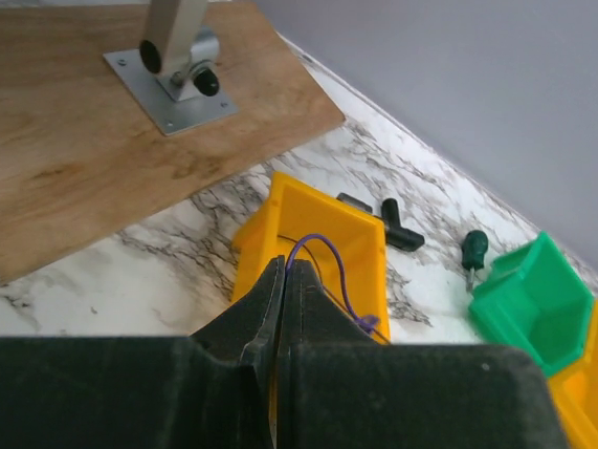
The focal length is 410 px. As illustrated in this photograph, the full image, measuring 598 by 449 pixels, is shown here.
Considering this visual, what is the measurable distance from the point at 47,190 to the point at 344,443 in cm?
33.4

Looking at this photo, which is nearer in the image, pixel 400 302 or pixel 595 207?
pixel 400 302

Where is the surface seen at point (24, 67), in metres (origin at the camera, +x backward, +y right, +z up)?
(-0.339, -0.226, 0.129)

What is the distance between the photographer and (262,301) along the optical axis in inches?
4.04

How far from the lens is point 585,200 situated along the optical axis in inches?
28.33

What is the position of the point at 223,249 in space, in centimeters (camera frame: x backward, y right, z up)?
(-37.5, -6.8, -2.2)

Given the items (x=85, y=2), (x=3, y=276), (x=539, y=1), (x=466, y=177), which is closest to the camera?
(x=3, y=276)

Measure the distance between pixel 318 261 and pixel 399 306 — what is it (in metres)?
0.114

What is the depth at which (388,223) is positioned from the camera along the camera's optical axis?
48.6 cm

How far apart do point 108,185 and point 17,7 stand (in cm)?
19.1

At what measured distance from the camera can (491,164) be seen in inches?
27.76

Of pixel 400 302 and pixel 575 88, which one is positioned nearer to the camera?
pixel 400 302

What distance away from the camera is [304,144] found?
51.0 cm

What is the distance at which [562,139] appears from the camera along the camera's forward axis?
638 mm

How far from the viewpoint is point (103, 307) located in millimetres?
297

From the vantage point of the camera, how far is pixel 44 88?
339 mm

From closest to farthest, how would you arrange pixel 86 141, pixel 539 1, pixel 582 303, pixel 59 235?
pixel 59 235 → pixel 86 141 → pixel 539 1 → pixel 582 303

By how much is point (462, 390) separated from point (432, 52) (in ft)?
2.101

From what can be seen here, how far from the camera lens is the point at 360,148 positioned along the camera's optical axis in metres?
0.573

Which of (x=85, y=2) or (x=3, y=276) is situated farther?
(x=85, y=2)

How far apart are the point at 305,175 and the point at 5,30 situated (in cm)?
30.8

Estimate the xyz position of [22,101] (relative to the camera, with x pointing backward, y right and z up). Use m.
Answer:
(-0.324, -0.217, 0.097)

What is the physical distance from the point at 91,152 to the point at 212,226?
116 millimetres
